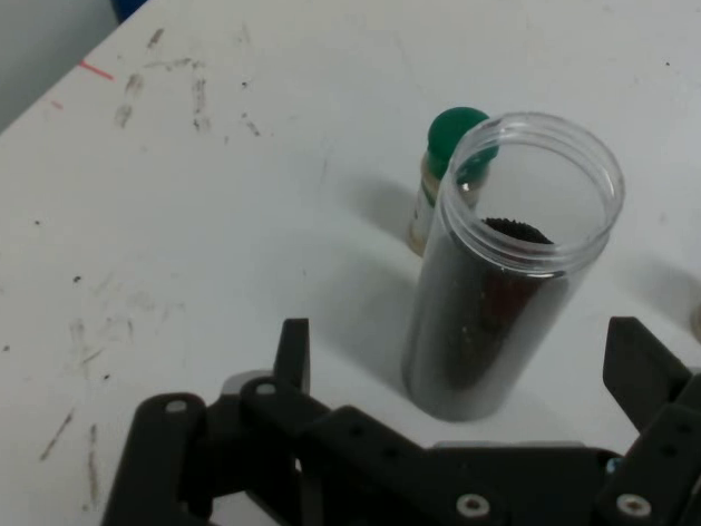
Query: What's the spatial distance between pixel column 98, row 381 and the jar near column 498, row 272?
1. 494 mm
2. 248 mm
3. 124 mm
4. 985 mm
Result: 2
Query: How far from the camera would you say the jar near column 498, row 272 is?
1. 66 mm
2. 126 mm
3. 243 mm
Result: 3
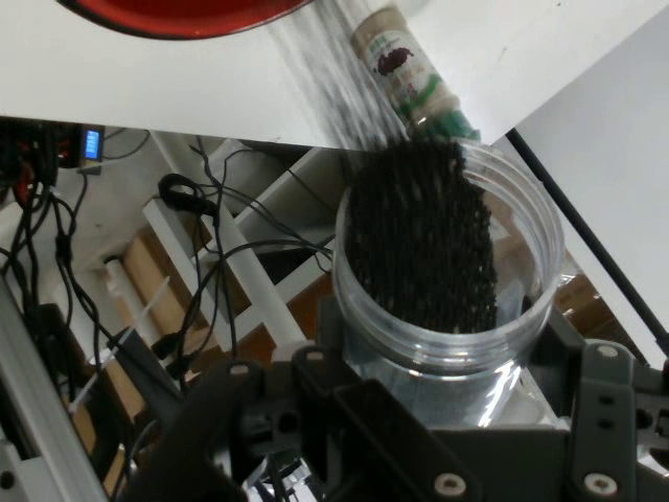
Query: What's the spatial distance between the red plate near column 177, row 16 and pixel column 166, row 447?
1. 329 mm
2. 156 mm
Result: 2
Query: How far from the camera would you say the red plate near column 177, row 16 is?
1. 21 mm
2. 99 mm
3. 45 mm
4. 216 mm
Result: 4
